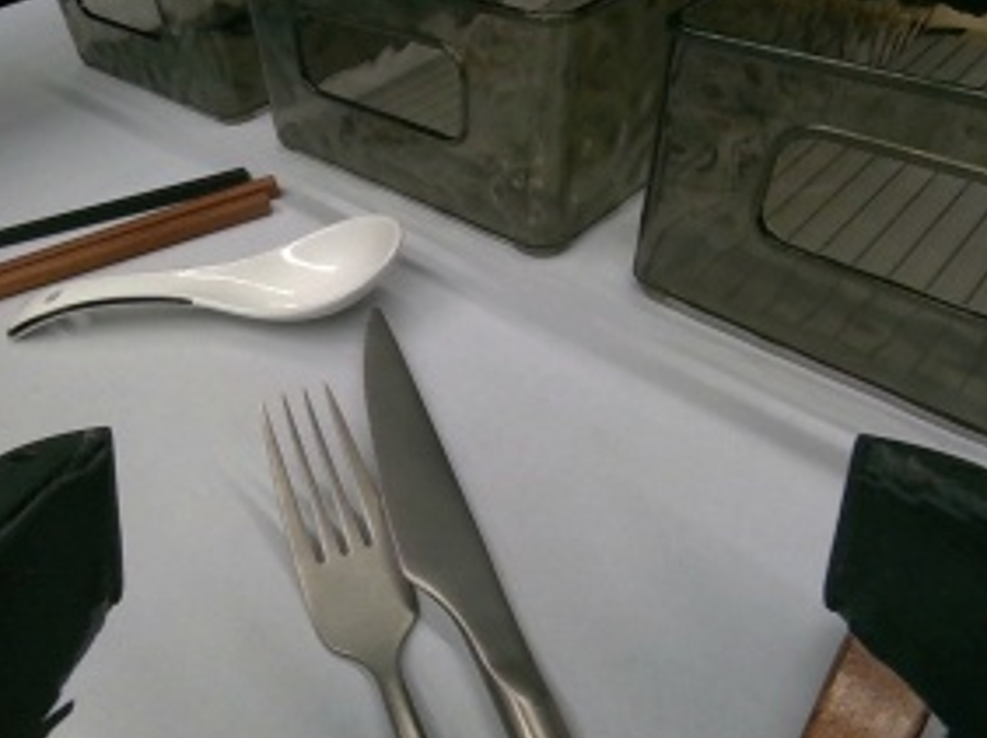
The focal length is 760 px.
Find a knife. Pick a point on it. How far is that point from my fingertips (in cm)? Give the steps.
Where the fingertips would meet: pixel (455, 443), depth: about 11.2 cm
Knife: pixel (439, 540), depth: about 17.3 cm
Forward = object depth - fingertip depth = 17.3 - 11.2 = 6.1 cm
Right of the fingertips: about 0.1 cm
Down from the fingertips: about 2.6 cm
Distance = sqrt(forward^2 + right^2 + down^2) = sqrt(6.1^2 + 0.1^2 + 2.6^2) = 6.6 cm
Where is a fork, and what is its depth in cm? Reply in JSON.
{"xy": [355, 589], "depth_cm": 16.8}
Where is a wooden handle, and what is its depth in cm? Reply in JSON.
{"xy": [866, 722], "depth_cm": 12.9}
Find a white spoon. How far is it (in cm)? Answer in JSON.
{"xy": [299, 281], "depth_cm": 23.4}
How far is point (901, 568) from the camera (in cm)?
7.7
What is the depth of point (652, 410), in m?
0.198
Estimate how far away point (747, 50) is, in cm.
17.1
